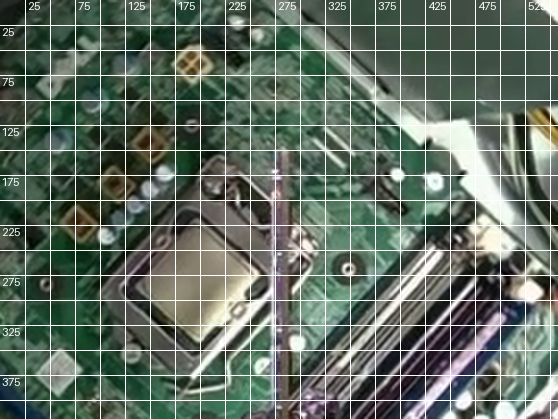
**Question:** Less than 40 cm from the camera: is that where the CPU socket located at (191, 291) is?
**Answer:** yes

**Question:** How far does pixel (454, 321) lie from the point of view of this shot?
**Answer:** 28.8 cm

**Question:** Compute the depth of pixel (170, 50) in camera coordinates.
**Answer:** 28.2 cm

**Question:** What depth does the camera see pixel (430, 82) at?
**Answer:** 25.0 cm

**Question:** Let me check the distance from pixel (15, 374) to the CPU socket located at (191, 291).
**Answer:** 6.9 cm

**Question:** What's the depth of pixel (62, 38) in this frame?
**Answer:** 27.8 cm

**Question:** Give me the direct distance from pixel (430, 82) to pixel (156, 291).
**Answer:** 11.5 cm

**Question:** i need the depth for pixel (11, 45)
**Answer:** 27.8 cm

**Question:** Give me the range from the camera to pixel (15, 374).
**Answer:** 28.5 cm

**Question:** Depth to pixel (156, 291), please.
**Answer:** 28.1 cm

